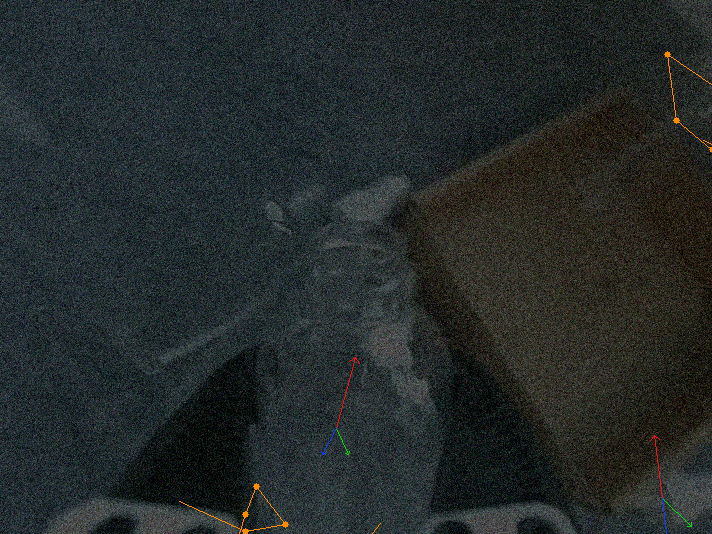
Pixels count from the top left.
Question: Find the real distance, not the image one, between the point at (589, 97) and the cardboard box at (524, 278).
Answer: 5.3 inches

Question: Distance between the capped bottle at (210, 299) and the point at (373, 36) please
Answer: 7.2 inches

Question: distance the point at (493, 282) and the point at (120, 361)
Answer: 7.2 inches

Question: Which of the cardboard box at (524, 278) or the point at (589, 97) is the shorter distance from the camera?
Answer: the cardboard box at (524, 278)

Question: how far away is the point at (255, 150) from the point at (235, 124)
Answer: 0.7 inches

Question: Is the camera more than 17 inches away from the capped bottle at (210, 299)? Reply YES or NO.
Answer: NO

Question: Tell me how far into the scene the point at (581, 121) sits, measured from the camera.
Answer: 10.5 inches

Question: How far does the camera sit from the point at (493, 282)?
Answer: 10.4 inches

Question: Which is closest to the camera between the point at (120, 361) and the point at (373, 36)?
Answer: the point at (120, 361)

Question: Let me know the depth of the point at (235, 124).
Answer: 10.5 inches

